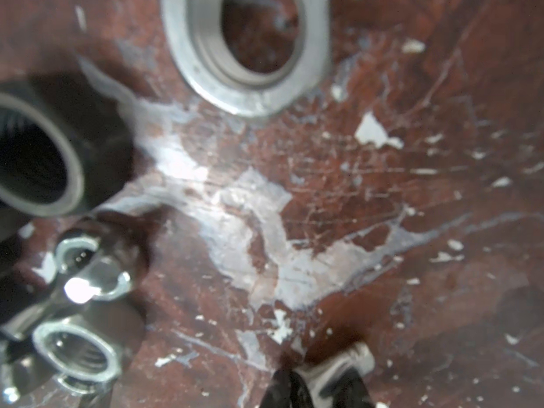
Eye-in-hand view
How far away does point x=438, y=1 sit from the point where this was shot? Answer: ~4.7 cm
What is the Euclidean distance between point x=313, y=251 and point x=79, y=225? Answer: ~5.7 cm
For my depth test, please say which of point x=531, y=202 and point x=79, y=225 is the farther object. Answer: point x=79, y=225
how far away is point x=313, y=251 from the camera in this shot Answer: ~7.4 cm
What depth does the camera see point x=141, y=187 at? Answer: ~7.5 cm
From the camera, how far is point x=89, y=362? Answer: ~9.4 cm
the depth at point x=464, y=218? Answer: ~6.2 cm
